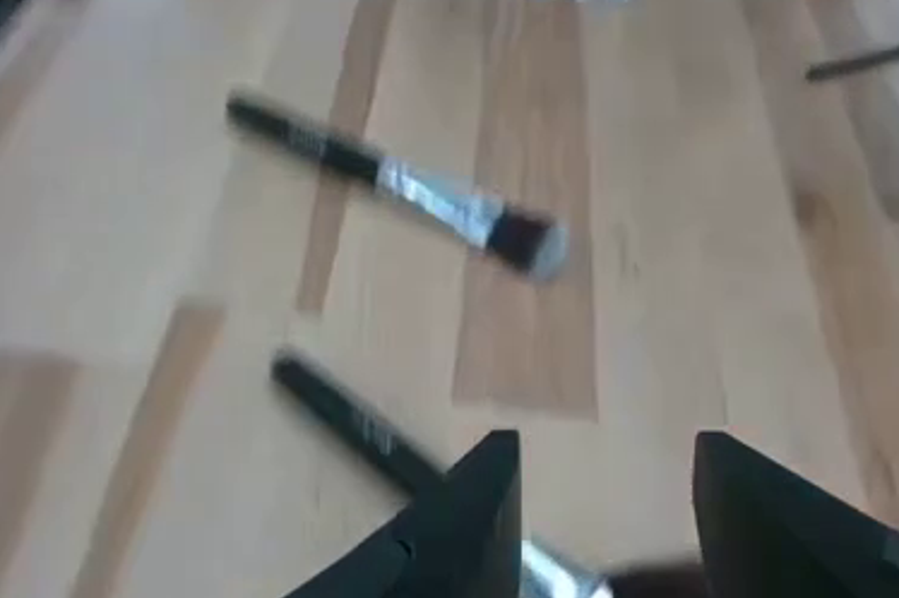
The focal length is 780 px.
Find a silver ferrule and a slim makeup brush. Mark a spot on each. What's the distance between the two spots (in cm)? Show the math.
Silver ferrule: at (566, 594), depth: about 19.8 cm
Slim makeup brush: at (513, 234), depth: about 26.9 cm
Offset across the image: about 10.1 cm
Depth offset = 26.9 - 19.8 = 7.1 cm
Distance = sqrt(offset across the image^2 + depth offset^2) = sqrt(10.1^2 + 7.1^2) = 12.3 cm
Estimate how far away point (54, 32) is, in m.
0.301
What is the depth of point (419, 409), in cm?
23.2
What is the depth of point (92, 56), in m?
0.297
